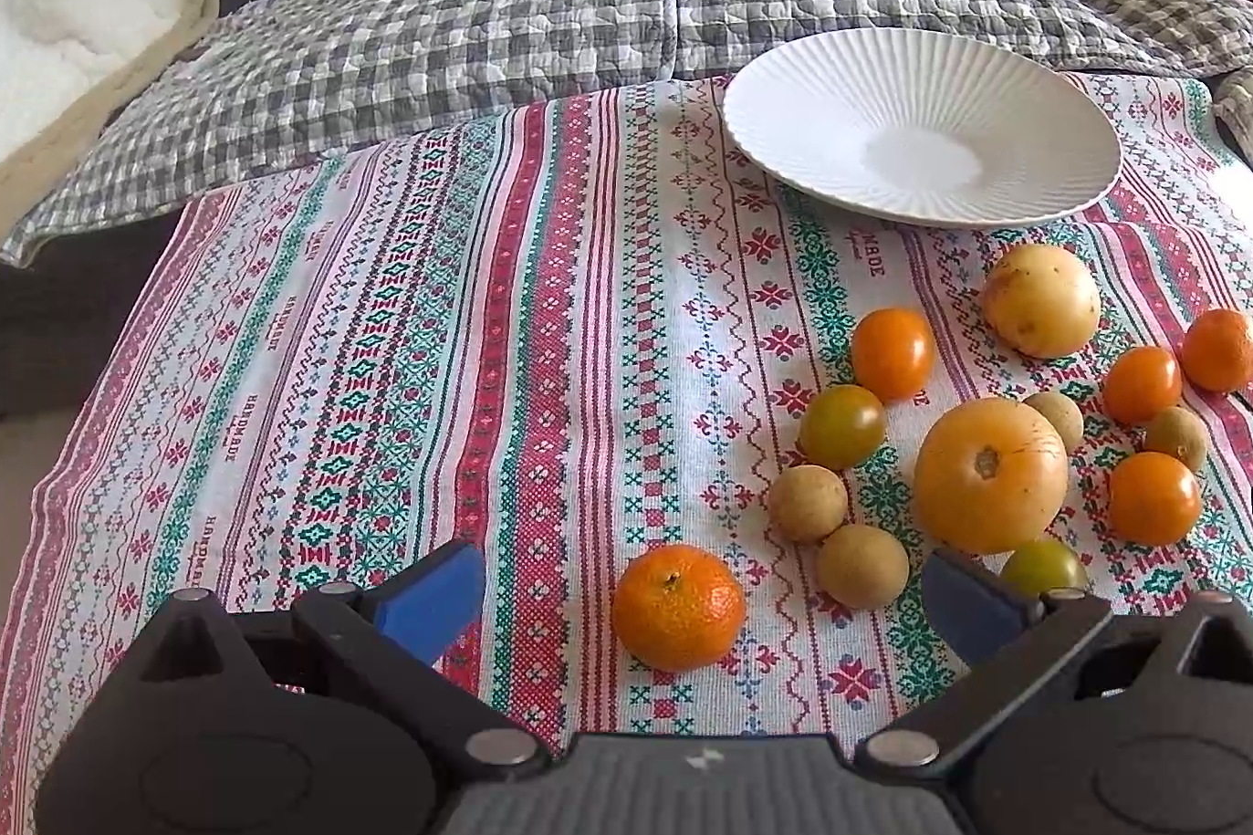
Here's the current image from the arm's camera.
If an outpainting tool extended the scene outward past the mandarin at pixel (679, 607), away from the yellow round fruit at pixel (1042, 299), which border would grow, right or left? Answer in JSON. -> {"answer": "left"}
If this photo were flipped top-to-bottom, on which side would the white ribbed plate at pixel (920, 131) appear, left or right? Answer in JSON. -> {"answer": "right"}
If the arm must approach the mandarin at pixel (679, 607) from the side without crossing over the large orange fruit at pixel (990, 474) in the image, should it come from the left or right? Answer in JSON. -> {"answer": "left"}
